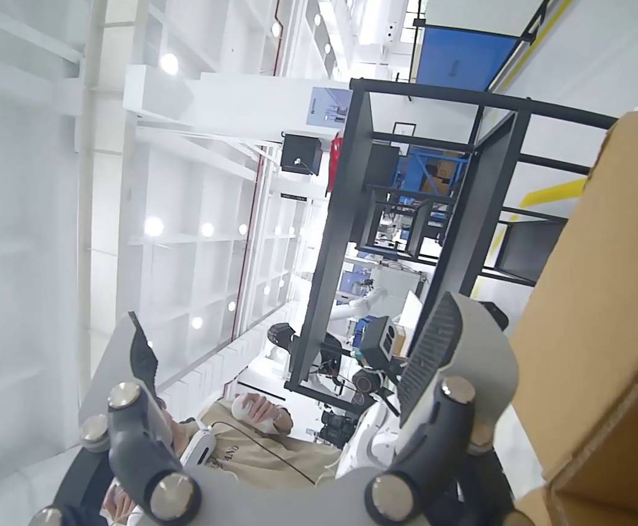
<question>Point (440, 381) — depth?</question>
<answer>roughly 7 centimetres</answer>
<question>Point (474, 9) and point (476, 399): which one is nearer to the camera?</question>
<answer>point (476, 399)</answer>
<question>Estimate depth: point (477, 523).</question>
<answer>roughly 7 centimetres</answer>
<question>Point (477, 523) from point (121, 416), distance?</question>
<answer>roughly 9 centimetres</answer>
<question>distance point (272, 458) and point (476, 399)</question>
<answer>roughly 101 centimetres</answer>
